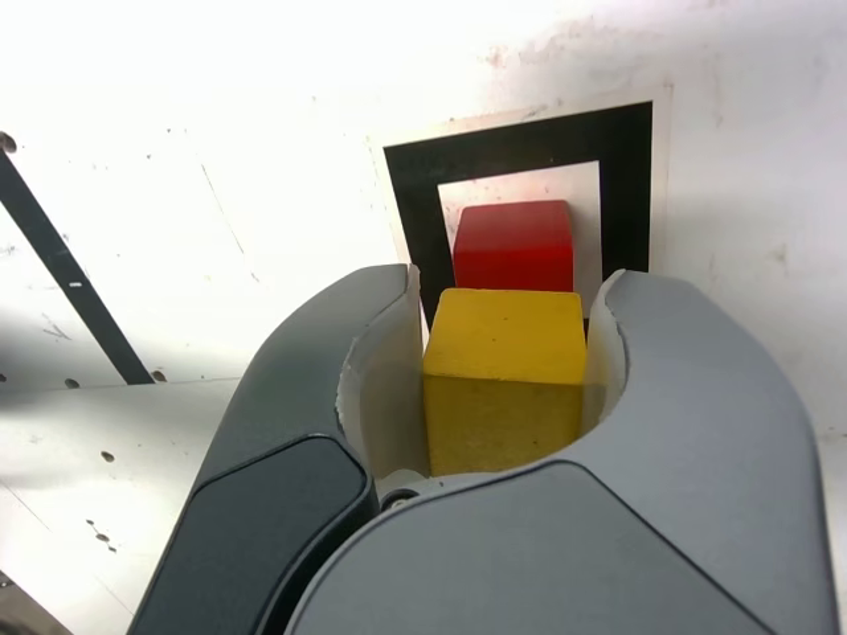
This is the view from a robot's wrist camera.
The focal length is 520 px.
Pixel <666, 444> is six inches above the table.
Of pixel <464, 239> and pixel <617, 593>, pixel <464, 239> is lower.
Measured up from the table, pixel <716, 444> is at six inches.
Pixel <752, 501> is six inches above the table.
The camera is eight inches above the table.
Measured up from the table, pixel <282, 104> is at zero inches.
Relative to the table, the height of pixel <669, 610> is seven inches.
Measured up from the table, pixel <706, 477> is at six inches.
